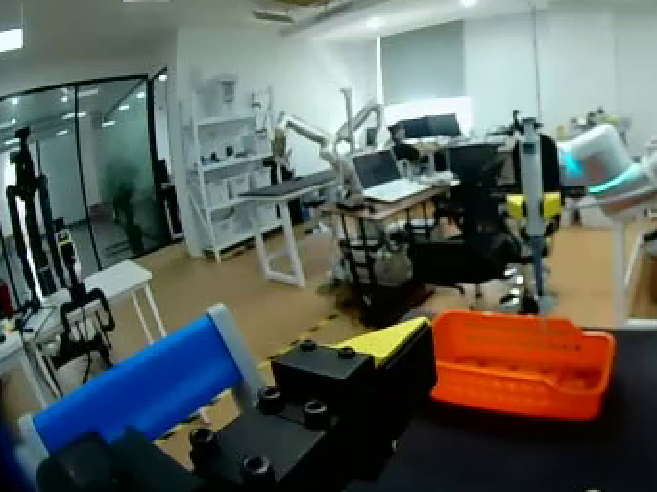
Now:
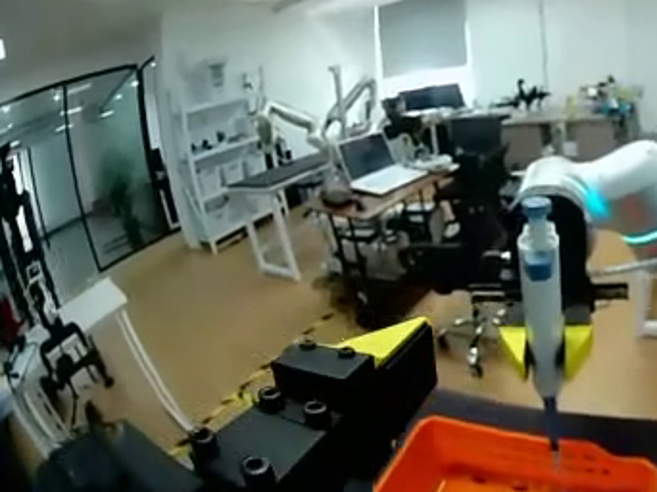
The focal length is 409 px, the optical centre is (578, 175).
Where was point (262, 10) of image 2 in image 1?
[271, 33]
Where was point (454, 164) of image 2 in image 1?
[455, 179]
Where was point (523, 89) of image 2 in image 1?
[517, 119]
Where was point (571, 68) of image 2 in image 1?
[563, 100]
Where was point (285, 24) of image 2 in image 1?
[292, 48]
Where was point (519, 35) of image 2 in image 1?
[514, 68]
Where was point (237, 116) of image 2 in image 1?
[244, 133]
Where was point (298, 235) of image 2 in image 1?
[305, 246]
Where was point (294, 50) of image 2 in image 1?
[301, 74]
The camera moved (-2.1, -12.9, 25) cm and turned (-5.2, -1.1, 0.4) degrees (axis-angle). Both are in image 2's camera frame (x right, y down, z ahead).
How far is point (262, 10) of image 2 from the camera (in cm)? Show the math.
Match in image 1: (271, 33)
Lens distortion: too large to triangulate
Depth ≈ 357.6 cm
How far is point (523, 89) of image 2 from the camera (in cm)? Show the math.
Match in image 1: (517, 119)
Lens distortion: small
With the camera's turn undone = (517, 119) rotated by (5.2, 1.1, -0.4) degrees = (524, 81)
Shift in y = 81 - 89 = -8 px, too small to triangulate
Depth ≈ 428.4 cm
